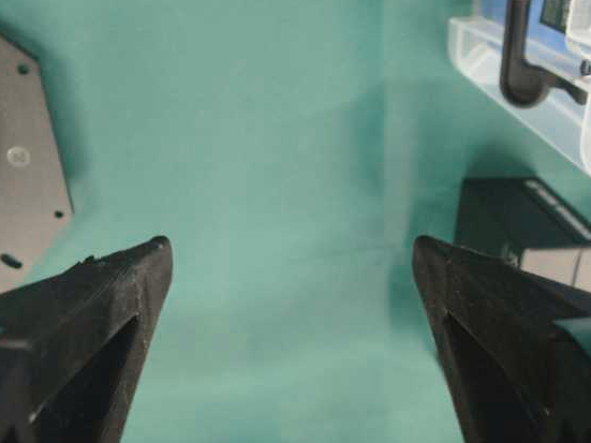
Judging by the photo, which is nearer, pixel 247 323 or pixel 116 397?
pixel 116 397

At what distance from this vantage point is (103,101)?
366mm

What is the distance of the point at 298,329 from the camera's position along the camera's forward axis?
1.493 feet

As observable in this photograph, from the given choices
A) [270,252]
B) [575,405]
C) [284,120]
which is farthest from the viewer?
[270,252]

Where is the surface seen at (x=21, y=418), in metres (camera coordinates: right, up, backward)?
(-0.038, -0.028, -0.095)

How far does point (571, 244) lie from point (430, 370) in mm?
170

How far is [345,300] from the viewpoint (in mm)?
451

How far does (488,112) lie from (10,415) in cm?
36.3

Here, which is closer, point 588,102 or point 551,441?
point 551,441

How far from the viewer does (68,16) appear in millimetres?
344

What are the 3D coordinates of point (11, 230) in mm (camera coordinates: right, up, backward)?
(-157, -5, -375)

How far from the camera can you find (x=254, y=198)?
407 millimetres

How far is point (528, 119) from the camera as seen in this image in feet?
1.046

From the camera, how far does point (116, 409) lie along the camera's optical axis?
0.132 metres

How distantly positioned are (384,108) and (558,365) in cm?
31.7

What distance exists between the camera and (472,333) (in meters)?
0.124

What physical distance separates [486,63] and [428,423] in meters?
0.282

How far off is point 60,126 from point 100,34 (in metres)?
0.054

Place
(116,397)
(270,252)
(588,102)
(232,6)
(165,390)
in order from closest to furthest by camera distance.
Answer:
(116,397) → (588,102) → (232,6) → (270,252) → (165,390)

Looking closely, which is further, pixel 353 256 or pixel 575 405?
pixel 353 256

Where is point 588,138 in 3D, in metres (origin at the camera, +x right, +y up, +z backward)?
(0.108, 0.030, -0.252)

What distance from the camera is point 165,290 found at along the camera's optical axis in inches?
6.40
